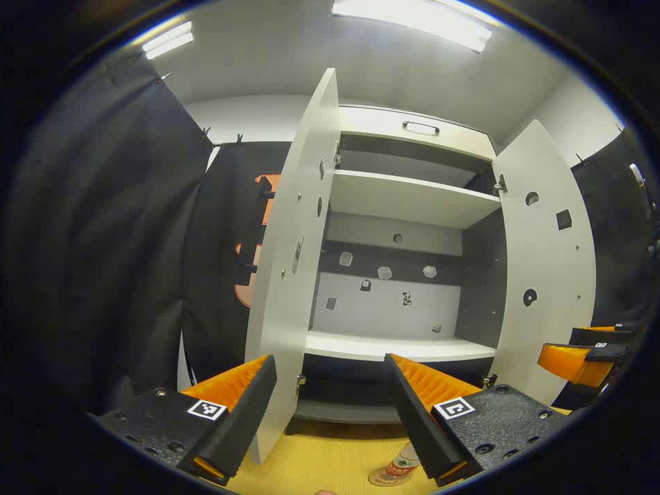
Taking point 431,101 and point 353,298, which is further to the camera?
point 431,101

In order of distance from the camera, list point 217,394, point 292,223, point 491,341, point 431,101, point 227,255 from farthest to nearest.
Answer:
point 431,101, point 227,255, point 491,341, point 292,223, point 217,394

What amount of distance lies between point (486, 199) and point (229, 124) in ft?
5.438

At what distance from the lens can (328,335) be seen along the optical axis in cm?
57.3

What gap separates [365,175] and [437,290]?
47.9 cm

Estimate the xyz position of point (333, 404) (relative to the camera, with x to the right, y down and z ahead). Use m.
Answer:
(0.009, 0.468, 0.439)

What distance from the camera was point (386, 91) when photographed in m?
1.320

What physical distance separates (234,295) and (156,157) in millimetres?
753

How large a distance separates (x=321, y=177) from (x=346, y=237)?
0.384 meters

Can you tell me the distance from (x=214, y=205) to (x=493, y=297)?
1174 mm

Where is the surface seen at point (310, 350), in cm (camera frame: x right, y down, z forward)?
(-4.0, 23.8, 40.2)

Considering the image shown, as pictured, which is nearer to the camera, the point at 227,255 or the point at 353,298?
the point at 353,298

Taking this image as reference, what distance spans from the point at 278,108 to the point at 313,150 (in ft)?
4.969

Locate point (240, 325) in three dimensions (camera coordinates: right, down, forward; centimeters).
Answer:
(-41.4, 40.6, 89.4)

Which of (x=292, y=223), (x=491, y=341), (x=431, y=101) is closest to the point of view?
(x=292, y=223)

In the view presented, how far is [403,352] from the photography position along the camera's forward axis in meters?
0.428

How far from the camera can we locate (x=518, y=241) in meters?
0.380

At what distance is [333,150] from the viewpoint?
0.435 m

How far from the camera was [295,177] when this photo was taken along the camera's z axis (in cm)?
21.5

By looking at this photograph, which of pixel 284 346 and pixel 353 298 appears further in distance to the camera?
pixel 353 298

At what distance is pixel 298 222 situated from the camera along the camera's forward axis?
0.844 feet

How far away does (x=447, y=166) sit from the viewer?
0.568 meters

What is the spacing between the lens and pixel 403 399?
0.089m
